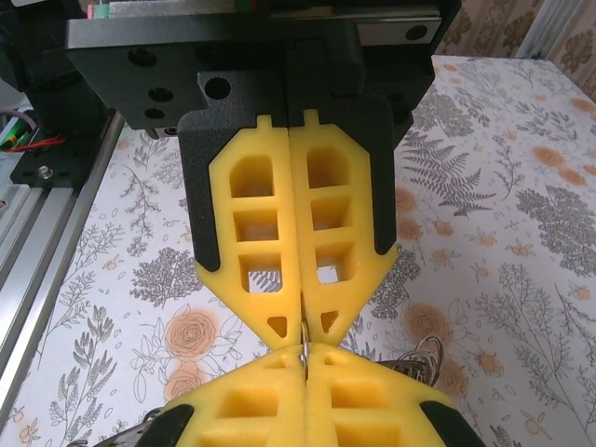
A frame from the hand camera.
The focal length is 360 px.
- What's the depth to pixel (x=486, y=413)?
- 266 millimeters
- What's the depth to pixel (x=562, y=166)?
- 465 millimeters
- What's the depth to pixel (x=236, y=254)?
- 90 millimeters
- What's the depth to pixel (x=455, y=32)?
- 699 millimeters
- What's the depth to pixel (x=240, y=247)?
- 90 millimeters
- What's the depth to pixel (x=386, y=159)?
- 93 millimeters
